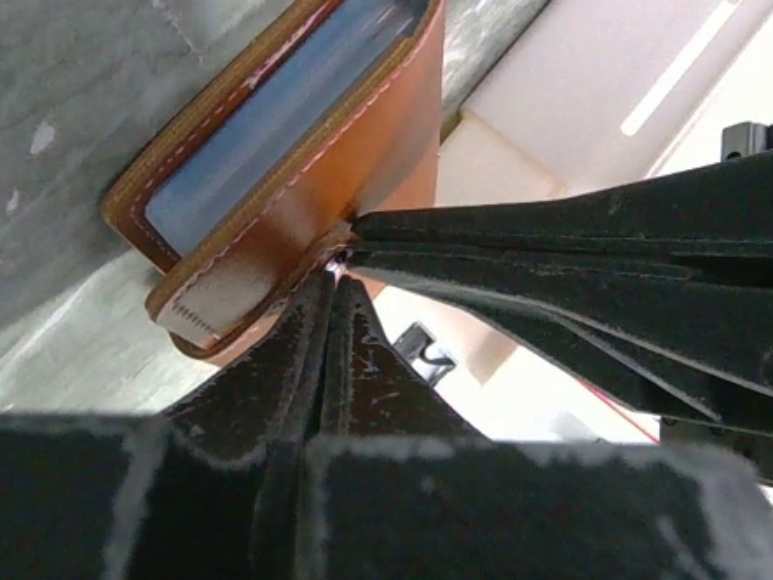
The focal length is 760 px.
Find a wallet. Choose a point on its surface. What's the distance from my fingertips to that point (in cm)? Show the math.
Where the fingertips would meet: pixel (336, 290), depth ≈ 14.9 cm
Wallet: pixel (295, 149), depth ≈ 12.1 cm
Ahead = object depth - fingertip depth = 12.1 - 14.9 = -2.8 cm
Right of the fingertips ≈ -0.5 cm
Down from the fingertips ≈ -2.6 cm
Total distance = sqrt(ahead^2 + right^2 + down^2) = sqrt((-2.8)^2 + (-0.5)^2 + (-2.6)^2) = 3.9 cm
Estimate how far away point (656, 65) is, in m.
0.23
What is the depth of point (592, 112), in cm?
23.5
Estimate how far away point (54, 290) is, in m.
0.12
